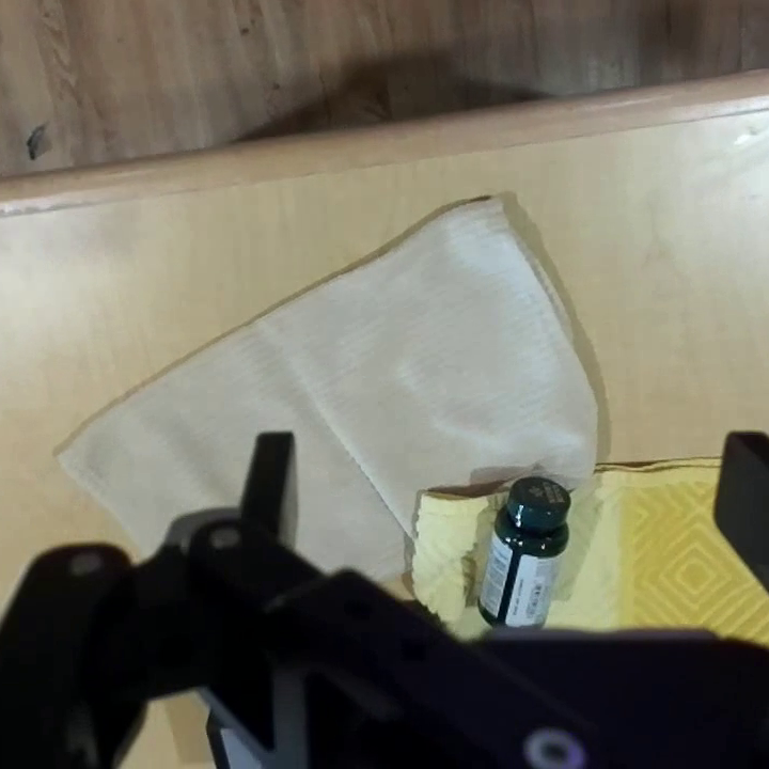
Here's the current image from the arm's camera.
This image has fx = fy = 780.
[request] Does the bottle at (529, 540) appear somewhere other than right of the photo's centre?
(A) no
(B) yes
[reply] (A) no
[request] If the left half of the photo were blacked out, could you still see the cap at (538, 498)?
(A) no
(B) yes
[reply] (B) yes
